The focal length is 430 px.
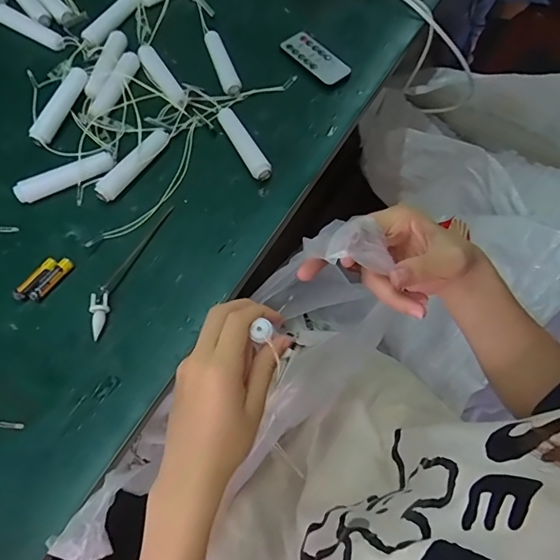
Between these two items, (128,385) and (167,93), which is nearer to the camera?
(128,385)

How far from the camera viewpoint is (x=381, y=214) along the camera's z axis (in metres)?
0.31

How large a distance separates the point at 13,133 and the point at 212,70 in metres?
0.22

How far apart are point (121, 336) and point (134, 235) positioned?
0.10m

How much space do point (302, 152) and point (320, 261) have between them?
0.19m

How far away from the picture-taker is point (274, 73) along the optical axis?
0.48 meters

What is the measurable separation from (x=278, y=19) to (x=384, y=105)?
198 millimetres

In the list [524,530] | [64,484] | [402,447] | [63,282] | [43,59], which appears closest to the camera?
[524,530]

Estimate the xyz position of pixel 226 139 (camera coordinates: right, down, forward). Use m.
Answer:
(-0.055, -0.142, 0.441)

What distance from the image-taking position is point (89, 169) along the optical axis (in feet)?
1.34

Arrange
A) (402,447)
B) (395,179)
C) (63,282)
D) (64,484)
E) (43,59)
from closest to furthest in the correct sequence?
(64,484)
(63,282)
(402,447)
(43,59)
(395,179)

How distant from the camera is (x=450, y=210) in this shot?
0.72 m

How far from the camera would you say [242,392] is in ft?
0.94

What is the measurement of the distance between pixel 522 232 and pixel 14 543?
0.63 m

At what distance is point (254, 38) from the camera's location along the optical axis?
0.51m

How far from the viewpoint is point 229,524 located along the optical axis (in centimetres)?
51.9

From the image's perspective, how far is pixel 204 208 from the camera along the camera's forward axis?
1.357ft

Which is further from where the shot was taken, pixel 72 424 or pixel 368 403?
pixel 368 403

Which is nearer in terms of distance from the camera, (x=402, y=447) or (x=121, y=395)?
(x=121, y=395)

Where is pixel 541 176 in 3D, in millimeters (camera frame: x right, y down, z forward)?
(485, -192, 804)

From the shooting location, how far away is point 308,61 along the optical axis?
1.619 ft

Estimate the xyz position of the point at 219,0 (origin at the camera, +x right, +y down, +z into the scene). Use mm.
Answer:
(-74, -342, 531)

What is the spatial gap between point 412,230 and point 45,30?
47.2cm
